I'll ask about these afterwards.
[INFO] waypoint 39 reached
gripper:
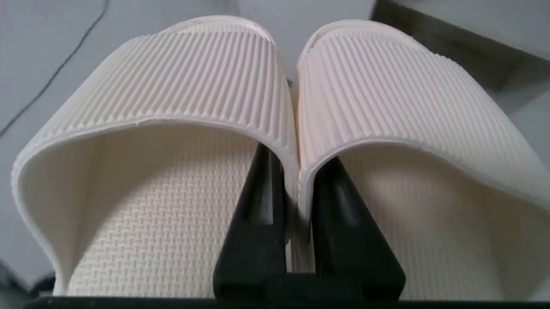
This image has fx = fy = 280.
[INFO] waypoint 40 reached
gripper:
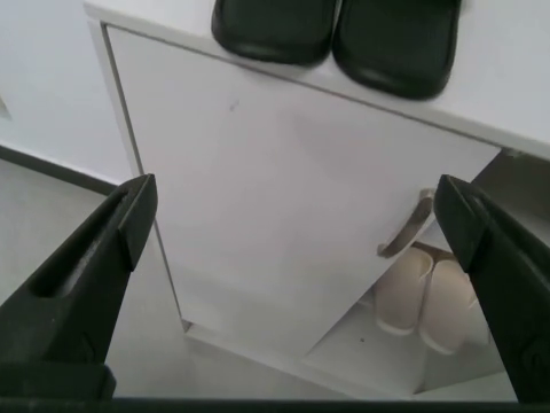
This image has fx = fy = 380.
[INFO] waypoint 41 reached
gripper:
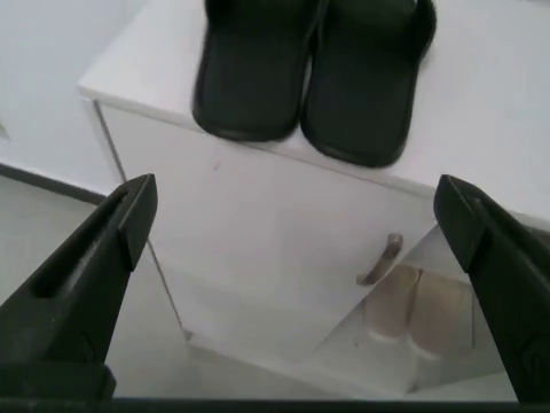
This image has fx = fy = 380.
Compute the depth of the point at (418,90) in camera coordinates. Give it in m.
0.295 m
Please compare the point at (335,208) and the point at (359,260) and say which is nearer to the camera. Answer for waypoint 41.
The point at (335,208)
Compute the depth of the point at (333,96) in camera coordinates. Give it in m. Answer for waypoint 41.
0.257 m
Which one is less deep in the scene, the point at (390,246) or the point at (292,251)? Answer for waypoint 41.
The point at (390,246)
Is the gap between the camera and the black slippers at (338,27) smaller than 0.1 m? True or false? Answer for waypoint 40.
False
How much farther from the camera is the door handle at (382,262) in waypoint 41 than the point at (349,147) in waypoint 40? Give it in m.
0.080 m
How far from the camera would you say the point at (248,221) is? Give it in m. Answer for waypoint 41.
0.347 m
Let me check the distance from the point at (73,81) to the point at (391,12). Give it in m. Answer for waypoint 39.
0.974 m
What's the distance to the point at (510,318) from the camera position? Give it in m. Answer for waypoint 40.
0.090 m
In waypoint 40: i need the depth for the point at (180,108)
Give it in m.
0.279 m
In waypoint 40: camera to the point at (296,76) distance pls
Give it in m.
0.225 m
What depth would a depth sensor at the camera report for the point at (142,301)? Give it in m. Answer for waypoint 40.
0.879 m
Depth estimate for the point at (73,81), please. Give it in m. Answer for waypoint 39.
0.920 m
